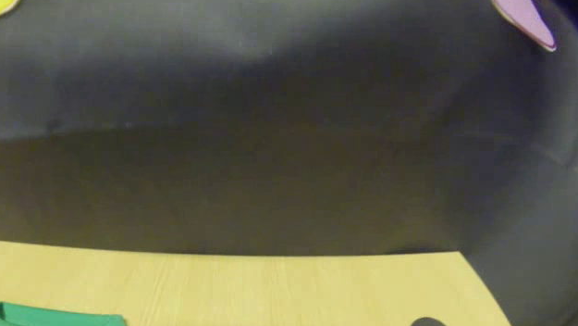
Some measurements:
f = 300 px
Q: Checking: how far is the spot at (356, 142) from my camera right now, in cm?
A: 26.8 cm
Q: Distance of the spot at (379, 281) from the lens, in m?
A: 0.324 m
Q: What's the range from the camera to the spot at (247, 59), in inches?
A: 8.5 in
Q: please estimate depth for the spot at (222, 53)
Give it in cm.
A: 21.2 cm
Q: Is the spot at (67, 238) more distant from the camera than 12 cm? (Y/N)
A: Y
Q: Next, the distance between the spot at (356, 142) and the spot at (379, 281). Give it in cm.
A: 19.2 cm
